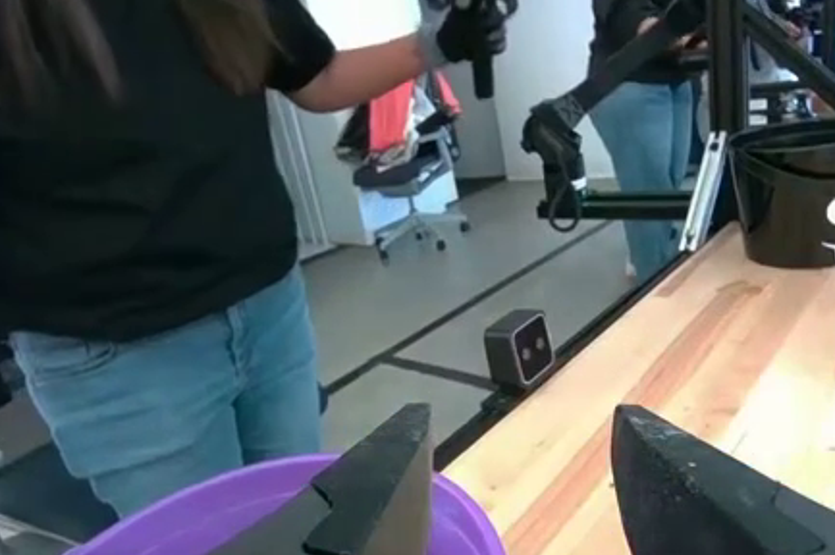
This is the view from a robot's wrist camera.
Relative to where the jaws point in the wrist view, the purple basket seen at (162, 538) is 3.3 inches down.
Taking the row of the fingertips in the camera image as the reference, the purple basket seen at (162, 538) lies below it.
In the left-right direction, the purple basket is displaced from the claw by 4.7 inches left.
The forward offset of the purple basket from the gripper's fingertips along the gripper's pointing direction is 3.1 inches.
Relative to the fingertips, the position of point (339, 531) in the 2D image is lower.
